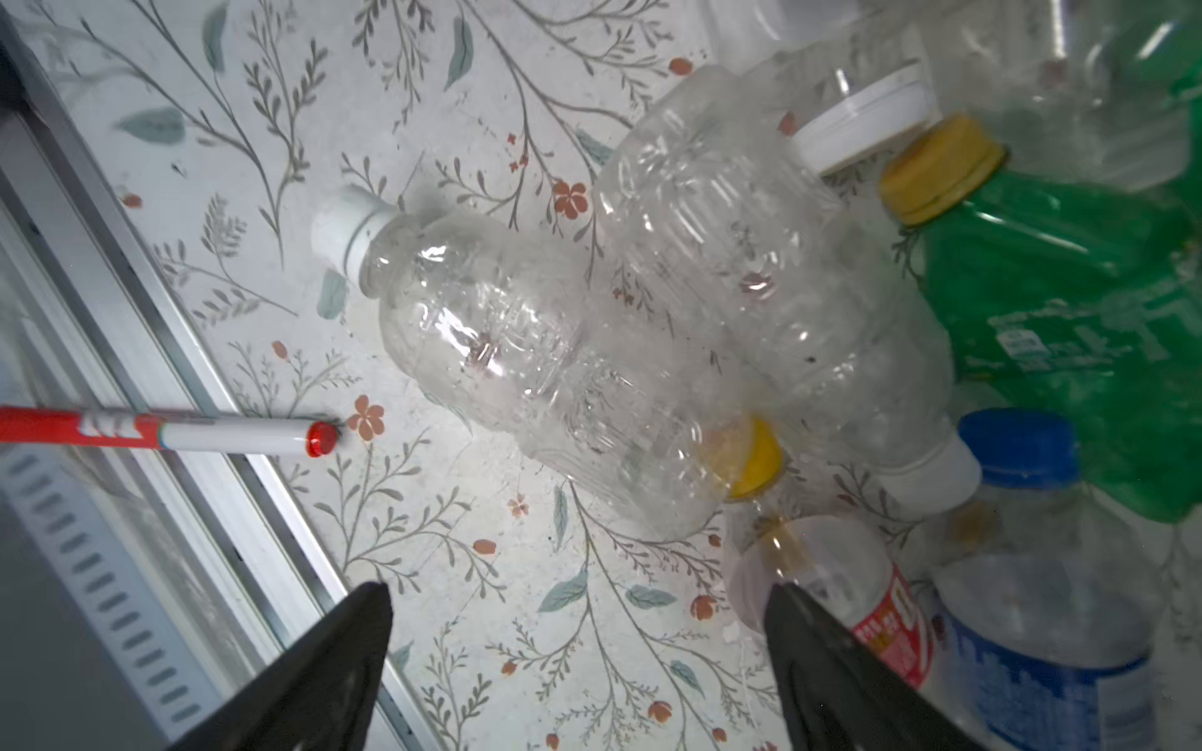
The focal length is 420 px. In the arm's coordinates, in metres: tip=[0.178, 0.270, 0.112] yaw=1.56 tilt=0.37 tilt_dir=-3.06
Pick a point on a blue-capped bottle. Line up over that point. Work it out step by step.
Blue-capped bottle: pixel (1041, 618)
Spot straight below the gripper: (583, 460)
Offset right in the picture ≈ 0.158 m
Offset up in the picture ≈ -0.035 m
Picture right, in the arm's axes = (cos(yaw), sin(yaw)) = (cos(1.56), sin(1.56)) = (0.011, 1.000)
Picture up, in the arm's axes = (-sin(yaw), cos(yaw)) = (-1.000, 0.011)
Move = offset right × picture right + offset up × picture up = 0.158 × (0.011, 1.000) + (-0.035) × (-1.000, 0.011) = (0.037, 0.158) m
New position = tip + move = (0.178, 0.270) + (0.037, 0.158) = (0.215, 0.428) m
Distance to move = √(0.037² + 0.158²) = 0.162 m
Lined up already (within 0.02 m)? 0.162 ≥ 0.02, so no
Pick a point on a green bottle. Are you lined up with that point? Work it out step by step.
Green bottle: pixel (1053, 279)
Spot straight below the gripper: (583, 460)
Offset right in the picture ≈ 0.147 m
Offset up in the picture ≈ 0.072 m
Picture right, in the arm's axes = (cos(yaw), sin(yaw)) = (cos(1.56), sin(1.56)) = (0.011, 1.000)
Picture up, in the arm's axes = (-sin(yaw), cos(yaw)) = (-1.000, 0.011)
Move = offset right × picture right + offset up × picture up = 0.147 × (0.011, 1.000) + 0.072 × (-1.000, 0.011) = (-0.070, 0.148) m
New position = tip + move = (0.178, 0.270) + (-0.070, 0.148) = (0.108, 0.418) m
Distance to move = √((-0.070)² + 0.148²) = 0.164 m
Lined up (within 0.02 m)? 0.164 ≥ 0.02, so no
